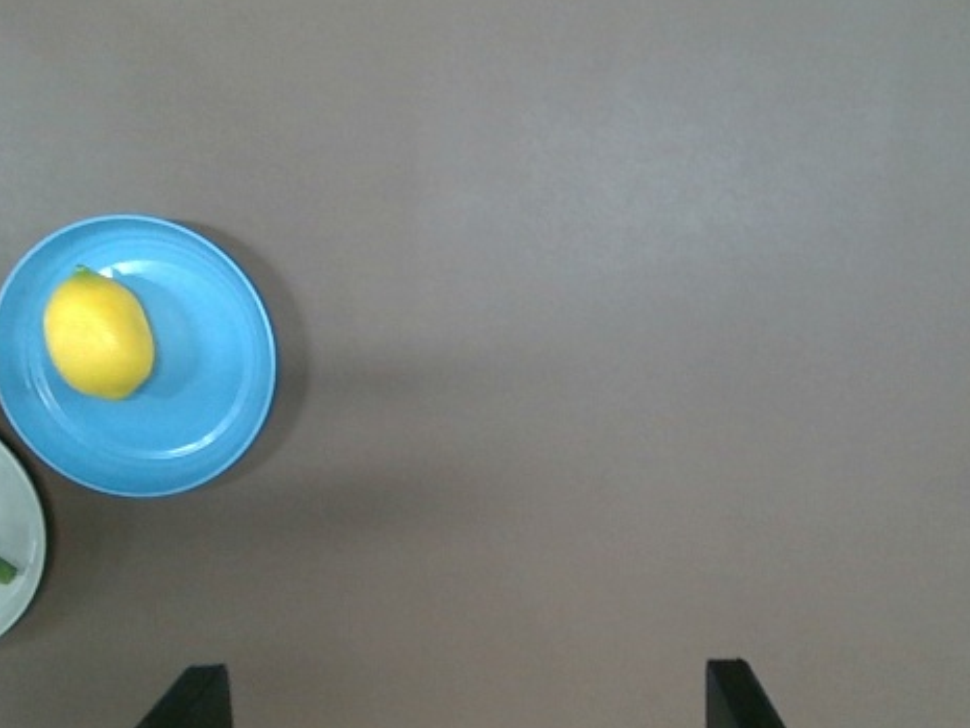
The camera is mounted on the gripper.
**Thinking about their actual sizes, which is smaller, the blue plate @ [155, 443] or the lemon?
1. the blue plate 2. the lemon**
2

**If the lemon were slid to the blue plate @ [155, 443], which way would it move in the image, down or up?
1. up 2. down**
2

